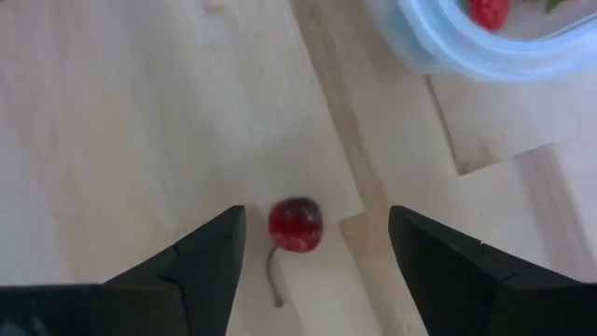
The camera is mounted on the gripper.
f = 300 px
* **the spot at pixel (230, 45) depth (from camera):** 13 cm
* **Distance (the spot at pixel (84, 226), the red cherry at (296, 224)):** 10 cm
* **depth to the spot at pixel (274, 263):** 13 cm
* **the red cherry at (296, 224) distance from lens:** 12 cm
